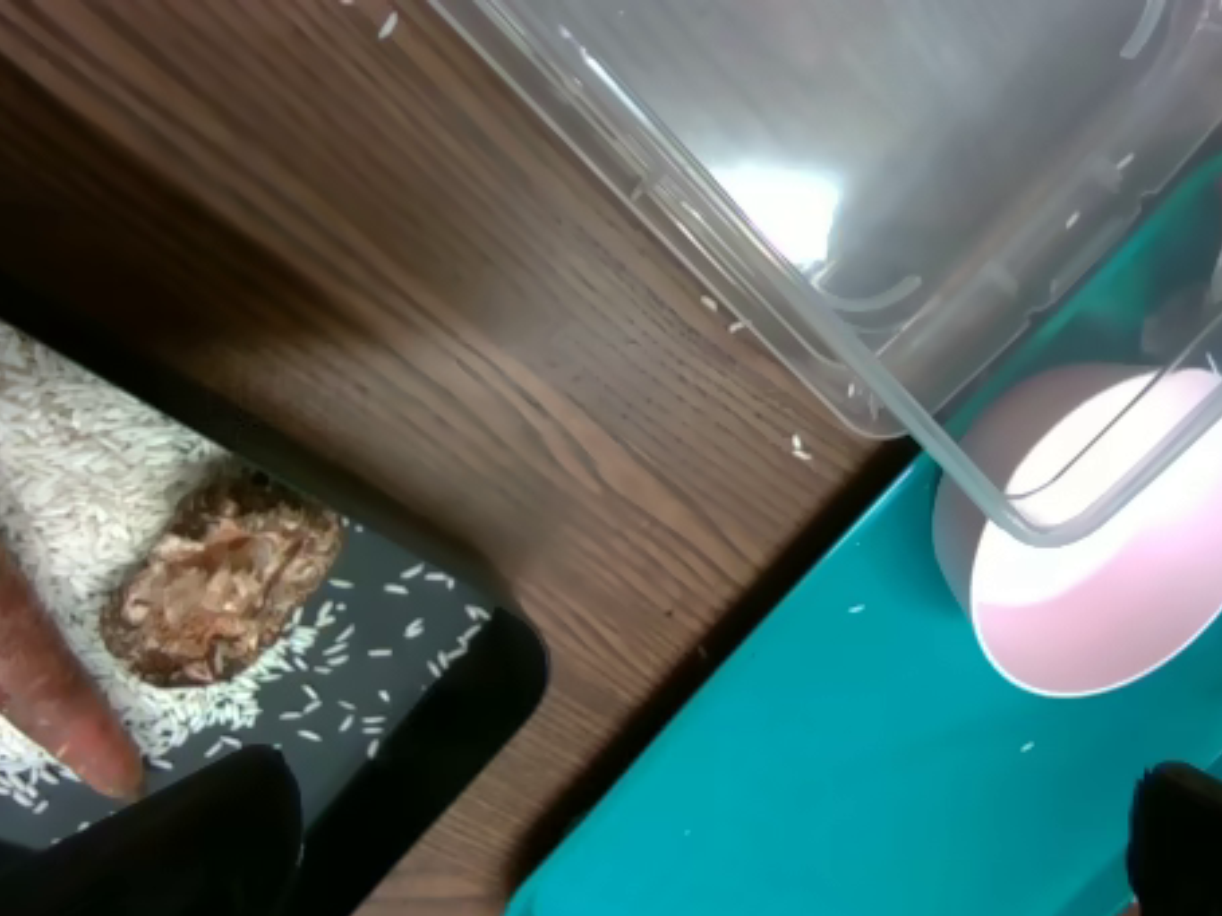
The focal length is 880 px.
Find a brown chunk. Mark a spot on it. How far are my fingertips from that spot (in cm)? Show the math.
Where the fingertips would meet: at (708, 795), depth ≈ 9.5 cm
Brown chunk: at (235, 568), depth ≈ 21.8 cm
Forward = object depth - fingertip depth = 21.8 - 9.5 = 12.3 cm
Right of the fingertips ≈ -12.0 cm
Down from the fingertips ≈ -1.3 cm
Straight-line distance = sqrt(forward^2 + right^2 + down^2) = sqrt(12.3^2 + (-12.0)^2 + (-1.3)^2) = 17.2 cm
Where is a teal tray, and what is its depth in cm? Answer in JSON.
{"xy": [860, 817], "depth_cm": 37.1}
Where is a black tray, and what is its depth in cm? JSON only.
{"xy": [377, 801], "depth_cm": 27.5}
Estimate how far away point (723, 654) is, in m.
0.314
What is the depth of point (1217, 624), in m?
0.396
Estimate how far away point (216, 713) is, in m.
0.256
